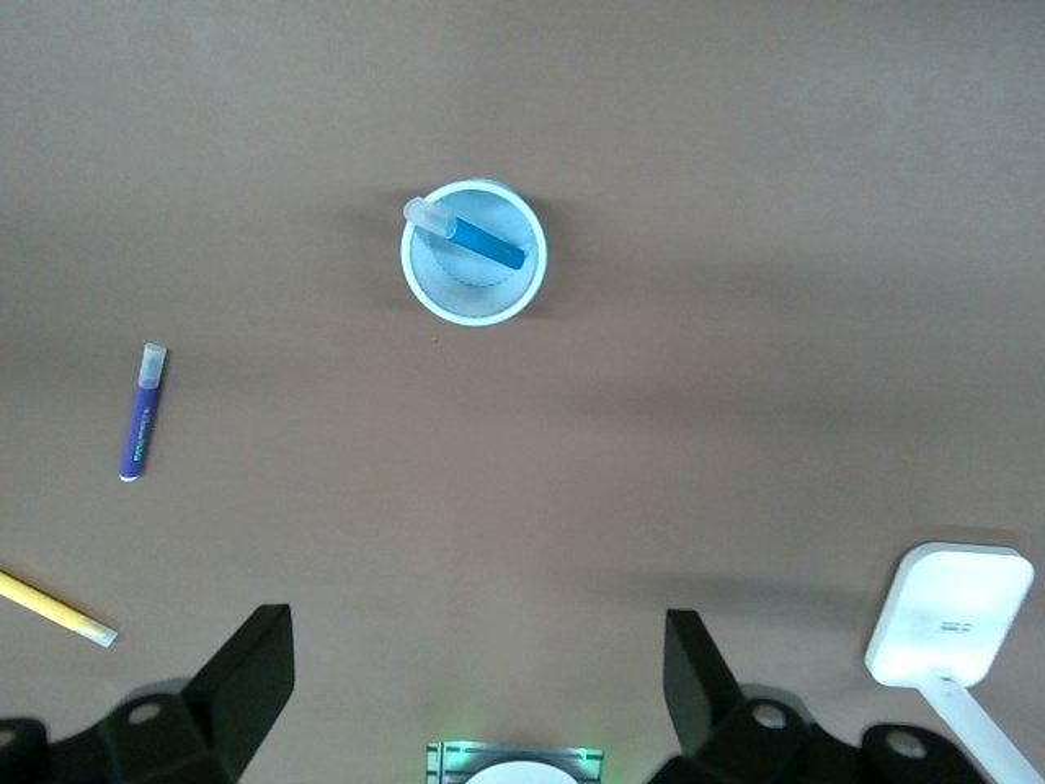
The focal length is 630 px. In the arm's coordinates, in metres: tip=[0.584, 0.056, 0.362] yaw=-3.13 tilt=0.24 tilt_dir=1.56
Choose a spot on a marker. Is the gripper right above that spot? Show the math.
Marker: pixel (480, 239)
Spot straight below the gripper: (508, 308)
Error right in the image: about -0.015 m
Error up in the image: about 0.062 m
Image right, in the arm's axes = (cos(yaw), sin(yaw)) = (cos(-3.13), sin(-3.13)) = (-1.000, -0.012)
Image up, in the arm's axes = (-sin(yaw), cos(yaw)) = (0.012, -1.000)
Move = error right * image right + error up * image up = -0.015 * (-1.000, -0.012) + 0.062 * (0.012, -1.000) = (0.016, -0.062) m
New position = tip + move = (0.584, 0.056) + (0.016, -0.062) = (0.600, -0.006) m
Distance to move = sqrt(0.016^2 + (-0.062)^2) = 0.064 m
Lined up (within 0.02 m)? 0.064 >= 0.02, so no
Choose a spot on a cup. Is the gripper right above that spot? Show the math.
Cup: pixel (474, 302)
Spot straight below the gripper: (508, 308)
Error right in the image: about -0.023 m
Error up in the image: about 0.016 m
Image right, in the arm's axes = (cos(yaw), sin(yaw)) = (cos(-3.13), sin(-3.13)) = (-1.000, -0.012)
Image up, in the arm's axes = (-sin(yaw), cos(yaw)) = (0.012, -1.000)
Move = error right * image right + error up * image up = -0.023 * (-1.000, -0.012) + 0.016 * (0.012, -1.000) = (0.023, -0.016) m
New position = tip + move = (0.584, 0.056) + (0.023, -0.016) = (0.607, 0.040) m
Distance to move = sqrt(0.023^2 + (-0.016)^2) = 0.028 m
Lined up (within 0.02 m)? 0.028 >= 0.02, so no
